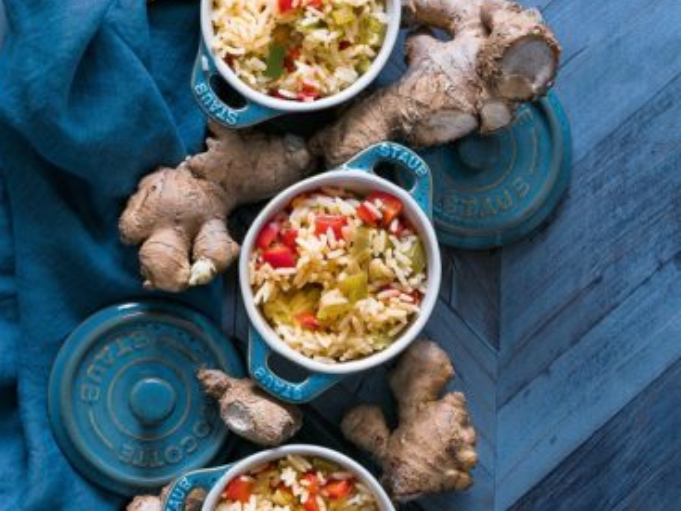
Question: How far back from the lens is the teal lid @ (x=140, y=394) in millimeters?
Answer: About 934 mm.

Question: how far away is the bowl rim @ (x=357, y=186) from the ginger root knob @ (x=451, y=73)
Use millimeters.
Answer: About 73 mm.

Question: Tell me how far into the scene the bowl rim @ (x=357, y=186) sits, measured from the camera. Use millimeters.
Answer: About 889 mm.

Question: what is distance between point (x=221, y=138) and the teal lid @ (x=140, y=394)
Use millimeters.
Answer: About 144 mm.

